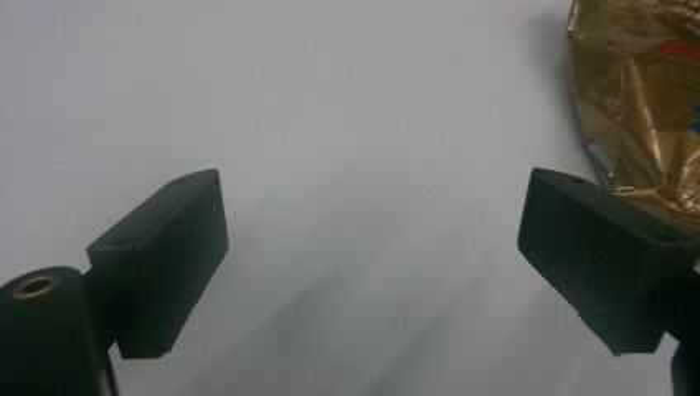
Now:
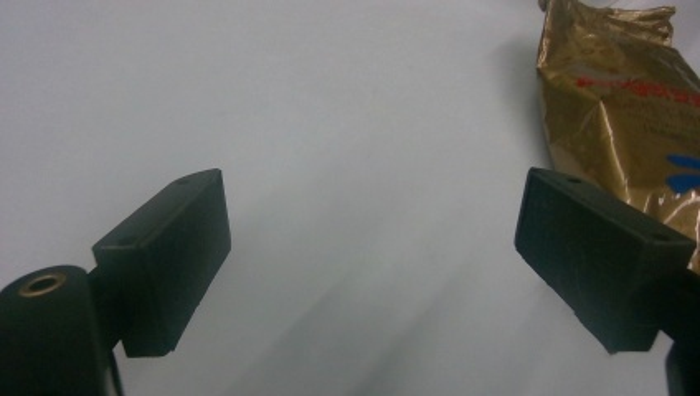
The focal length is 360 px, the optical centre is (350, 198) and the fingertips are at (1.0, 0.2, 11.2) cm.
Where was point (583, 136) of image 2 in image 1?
[611, 88]
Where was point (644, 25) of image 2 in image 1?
[677, 0]
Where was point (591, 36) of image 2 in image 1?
[623, 4]
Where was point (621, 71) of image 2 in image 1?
[652, 34]
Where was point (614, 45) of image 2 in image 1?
[646, 12]
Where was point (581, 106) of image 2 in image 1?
[611, 61]
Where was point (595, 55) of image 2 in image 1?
[626, 20]
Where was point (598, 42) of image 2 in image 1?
[630, 9]
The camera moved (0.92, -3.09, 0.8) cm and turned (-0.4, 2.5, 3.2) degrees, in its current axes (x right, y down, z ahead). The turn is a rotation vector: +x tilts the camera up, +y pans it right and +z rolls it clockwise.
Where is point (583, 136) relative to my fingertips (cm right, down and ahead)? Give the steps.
In image 1: (611, 88)
Lens distortion: small
Without the rotation = (611, 88) rotated by (0.4, -2.5, -3.2) degrees = (582, 75)
Disparity in y = 75 - 136 = -61 px
Pixels from centre = 75 - 198 = -123 px
Depth = (focal length * move down - pixels from centre * move ahead) / disparity = (360 * (-3.09) - (-123) * 0.8) / (-61) = (-1112.4 - (-98.4)) / (-61) = -1014 / (-61) = 16.6 cm
Right of the camera: about 10.9 cm
Down from the camera: about -2.9 cm
Offset = (right, down, depth) - fingertips = (10.9, -2.9, 16.6) - (1.0, 0.2, 11.2) = (9.9, -3.1, 5.4) cm
Would the fingertips close on that exact spot? no
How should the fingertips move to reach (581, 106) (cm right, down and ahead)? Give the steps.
In image 1: (611, 61)
Lens distortion: small
Without the rotation = (611, 61) rotated by (0.4, -2.5, -3.2) degrees = (581, 49)
Disparity in y = 49 - 106 = -57 px
Pixels from centre = 49 - 198 = -149 px
Depth = (focal length * move down - pixels from centre * move ahead) / disparity = (360 * (-3.09) - (-149) * 0.8) / (-57) = (-1112.4 - (-119.2)) / (-57) = -993.2 / (-57) = 17.4 cm
Right of the camera = (x - centre x) * depth / focal length = (581 - 350) * 17.4 / 360 = 11.2 cm
Down from the camera = (y - centre y) * depth / focal length = (106 - 198) * 17.4 / 360 = -4.4 cm
Offset = (right, down, depth) - fingertips = (11.2, -4.4, 17.4) - (1.0, 0.2, 11.2) = (10.2, -4.6, 6.2) cm
Would the fingertips close on that exact spot? no
